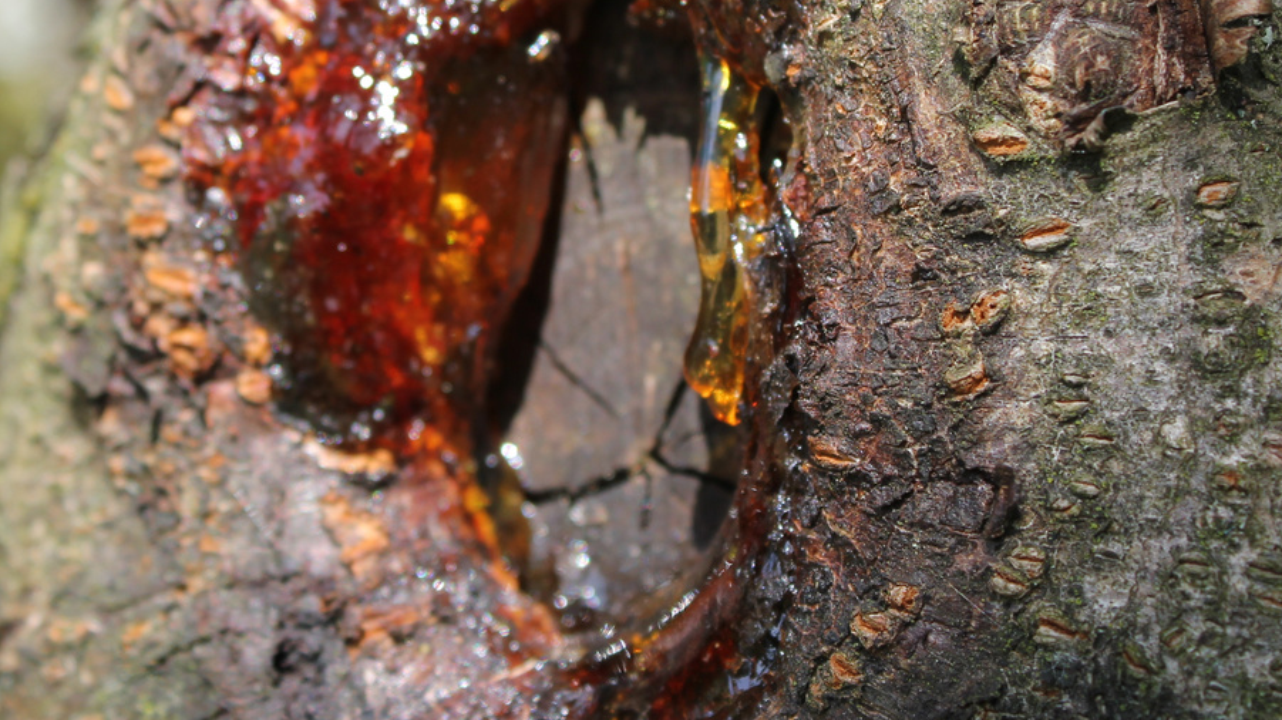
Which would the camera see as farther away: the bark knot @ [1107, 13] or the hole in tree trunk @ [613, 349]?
the hole in tree trunk
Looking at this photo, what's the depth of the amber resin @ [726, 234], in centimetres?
8.8 cm
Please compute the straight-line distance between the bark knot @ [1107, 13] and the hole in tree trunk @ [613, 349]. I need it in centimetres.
3.8 cm
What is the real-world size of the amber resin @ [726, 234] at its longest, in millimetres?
20 mm
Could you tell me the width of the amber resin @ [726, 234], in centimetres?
0.4 cm
